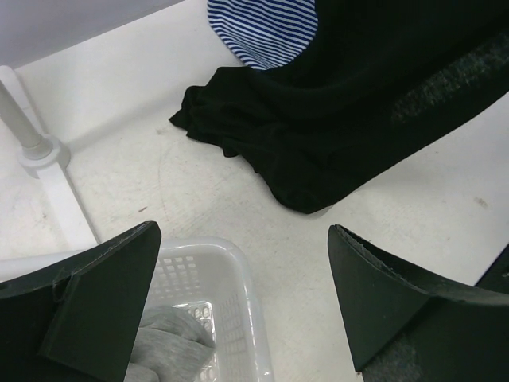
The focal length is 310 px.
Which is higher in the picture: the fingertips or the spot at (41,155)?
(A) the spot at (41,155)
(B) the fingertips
A

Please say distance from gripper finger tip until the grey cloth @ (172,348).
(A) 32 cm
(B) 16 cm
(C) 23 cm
C

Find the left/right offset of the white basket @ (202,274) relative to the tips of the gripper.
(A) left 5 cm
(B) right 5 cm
A

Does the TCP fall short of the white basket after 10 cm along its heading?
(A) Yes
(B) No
B

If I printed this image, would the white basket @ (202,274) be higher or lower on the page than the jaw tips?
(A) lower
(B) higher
A

